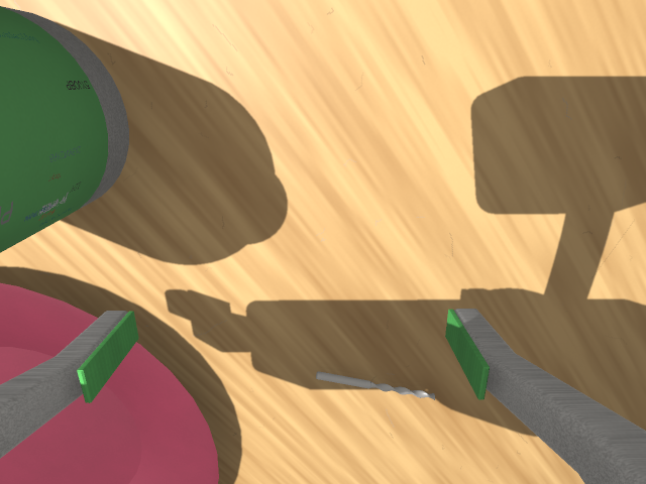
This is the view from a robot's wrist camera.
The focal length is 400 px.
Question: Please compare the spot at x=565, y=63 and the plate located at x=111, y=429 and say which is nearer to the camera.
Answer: The spot at x=565, y=63

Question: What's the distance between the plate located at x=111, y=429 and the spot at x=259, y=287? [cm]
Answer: 10.4 cm

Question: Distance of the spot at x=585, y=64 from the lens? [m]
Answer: 0.132 m

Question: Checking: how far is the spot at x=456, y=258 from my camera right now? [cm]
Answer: 15.9 cm

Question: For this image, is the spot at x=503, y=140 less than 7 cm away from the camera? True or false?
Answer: False

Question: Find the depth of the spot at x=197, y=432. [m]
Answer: 0.174 m

